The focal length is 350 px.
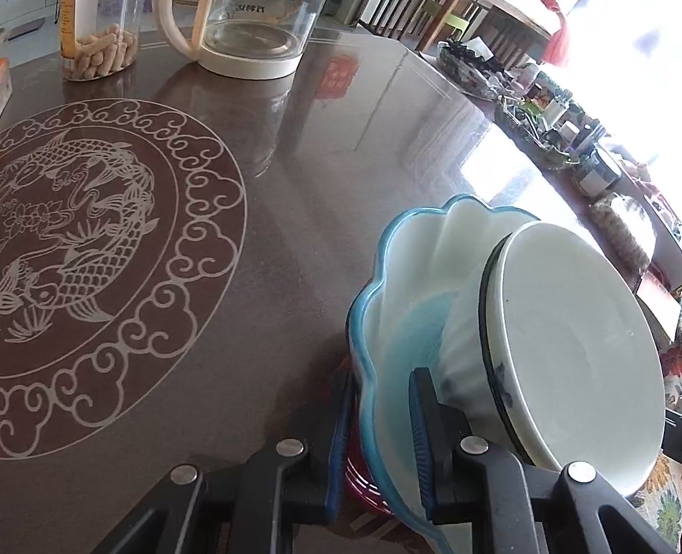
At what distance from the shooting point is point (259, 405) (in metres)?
0.192

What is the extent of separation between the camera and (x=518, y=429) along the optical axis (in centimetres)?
8.1

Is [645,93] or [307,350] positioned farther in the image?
[645,93]

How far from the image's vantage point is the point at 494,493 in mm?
56

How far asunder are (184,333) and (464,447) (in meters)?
0.178

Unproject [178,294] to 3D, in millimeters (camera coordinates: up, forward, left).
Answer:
(-10, 211, 106)

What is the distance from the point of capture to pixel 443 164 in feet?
1.311

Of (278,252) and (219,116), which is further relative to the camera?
(219,116)

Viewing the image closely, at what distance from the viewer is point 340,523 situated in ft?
0.545

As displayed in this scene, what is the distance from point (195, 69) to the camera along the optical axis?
34.9cm

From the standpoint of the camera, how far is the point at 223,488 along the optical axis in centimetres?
7.0

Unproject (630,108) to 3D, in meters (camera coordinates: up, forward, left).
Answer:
(1.438, 1.891, -2.308)

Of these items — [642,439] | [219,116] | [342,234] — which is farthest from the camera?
[219,116]

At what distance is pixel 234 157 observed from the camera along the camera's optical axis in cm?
29.1

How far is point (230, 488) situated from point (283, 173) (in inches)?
10.64

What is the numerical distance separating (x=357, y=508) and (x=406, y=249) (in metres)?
0.152

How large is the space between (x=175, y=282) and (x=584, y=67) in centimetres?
339.7

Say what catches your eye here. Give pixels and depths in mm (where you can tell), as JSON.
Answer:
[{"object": "brown round table", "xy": [319, 171], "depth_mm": 315}, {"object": "red plate", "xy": [359, 485]}, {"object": "glass kettle", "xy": [251, 5]}, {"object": "blue scalloped plate", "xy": [405, 290]}]
